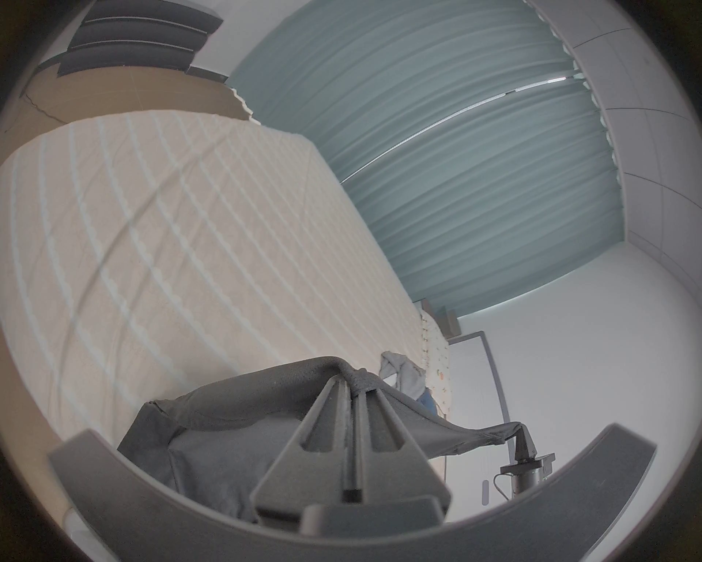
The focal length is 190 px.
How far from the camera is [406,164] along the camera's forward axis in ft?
4.055

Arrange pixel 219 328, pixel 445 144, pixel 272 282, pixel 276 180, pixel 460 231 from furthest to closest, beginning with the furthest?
pixel 460 231
pixel 445 144
pixel 276 180
pixel 272 282
pixel 219 328

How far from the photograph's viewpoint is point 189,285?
0.878ft

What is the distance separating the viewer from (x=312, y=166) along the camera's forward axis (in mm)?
886

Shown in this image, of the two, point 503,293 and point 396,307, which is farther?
point 503,293

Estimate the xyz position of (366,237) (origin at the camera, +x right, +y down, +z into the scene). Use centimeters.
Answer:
(10.1, -26.0, 113.4)

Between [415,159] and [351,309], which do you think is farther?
[415,159]

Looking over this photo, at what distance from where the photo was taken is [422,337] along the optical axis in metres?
1.289

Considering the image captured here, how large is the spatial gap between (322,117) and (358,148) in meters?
0.393

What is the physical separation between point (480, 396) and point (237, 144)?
1.865 m

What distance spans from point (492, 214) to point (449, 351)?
1.201m

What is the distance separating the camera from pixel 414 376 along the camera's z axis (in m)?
0.647

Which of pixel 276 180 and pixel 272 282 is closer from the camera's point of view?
pixel 272 282

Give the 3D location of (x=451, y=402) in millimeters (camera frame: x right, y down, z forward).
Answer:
(721, 867, 1104)

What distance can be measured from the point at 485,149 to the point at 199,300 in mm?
1744

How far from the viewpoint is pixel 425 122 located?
3.418ft

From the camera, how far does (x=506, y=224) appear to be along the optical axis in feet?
4.041

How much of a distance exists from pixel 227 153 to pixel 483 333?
6.611ft

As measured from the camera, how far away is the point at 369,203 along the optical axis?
145.5 cm

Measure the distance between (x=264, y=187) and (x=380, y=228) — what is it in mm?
1149

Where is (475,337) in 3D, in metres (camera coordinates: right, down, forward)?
(1.103, 0.507, 1.445)

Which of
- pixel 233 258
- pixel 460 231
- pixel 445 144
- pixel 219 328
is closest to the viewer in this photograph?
pixel 219 328

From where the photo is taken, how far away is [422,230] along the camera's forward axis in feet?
4.780
